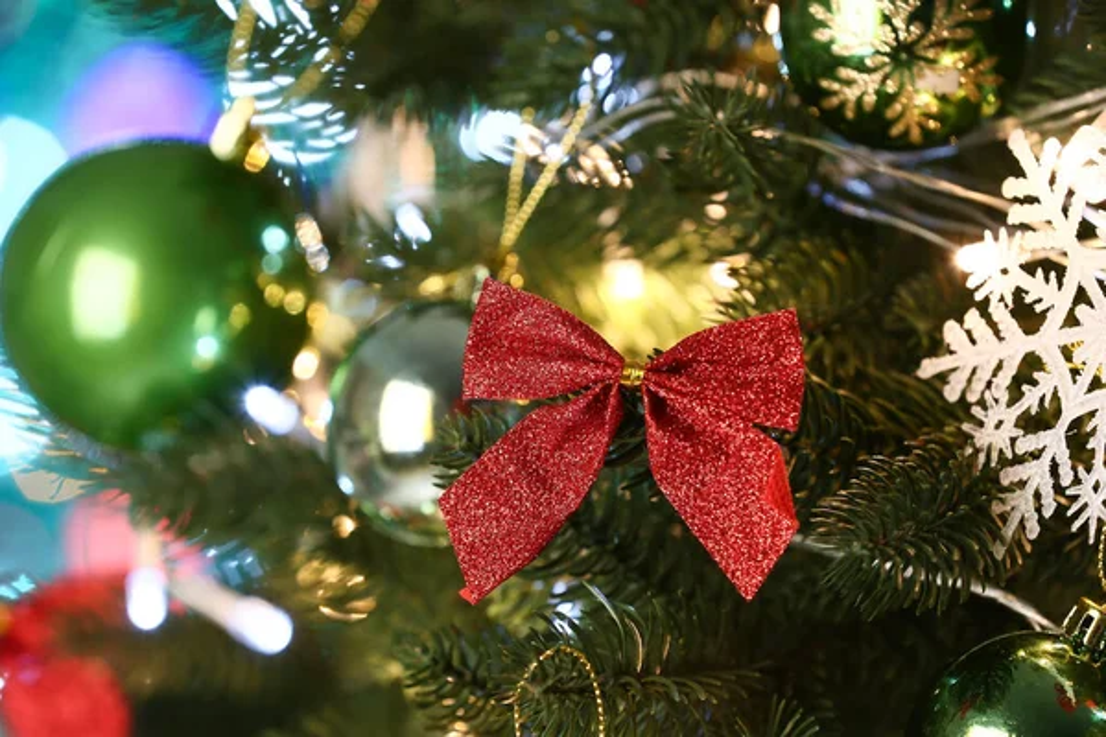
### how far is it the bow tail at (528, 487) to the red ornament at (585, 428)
1.2 cm.

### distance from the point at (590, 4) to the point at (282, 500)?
11.8 cm.

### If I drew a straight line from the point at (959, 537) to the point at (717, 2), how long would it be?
11.8 cm.

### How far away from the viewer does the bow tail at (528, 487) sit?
24.6 cm.

